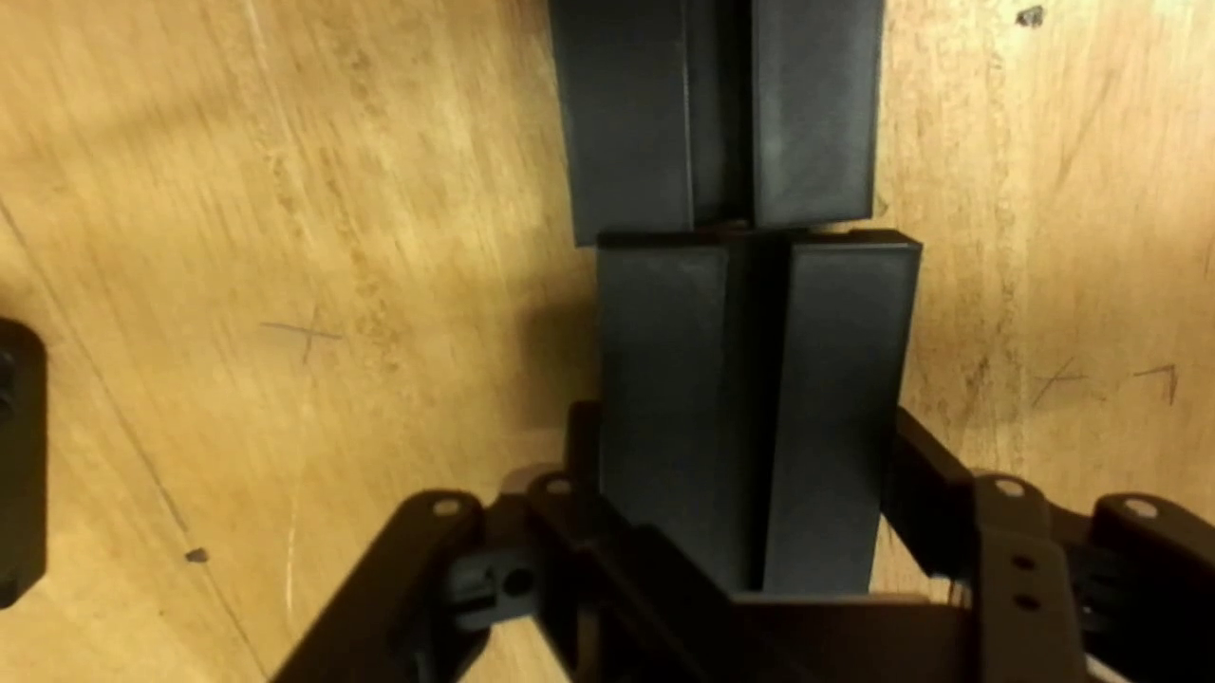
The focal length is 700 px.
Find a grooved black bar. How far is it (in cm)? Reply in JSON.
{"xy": [816, 36], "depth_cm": 12.7}
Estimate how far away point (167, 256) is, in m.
0.161
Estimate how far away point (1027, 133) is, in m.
0.157
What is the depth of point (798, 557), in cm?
15.6
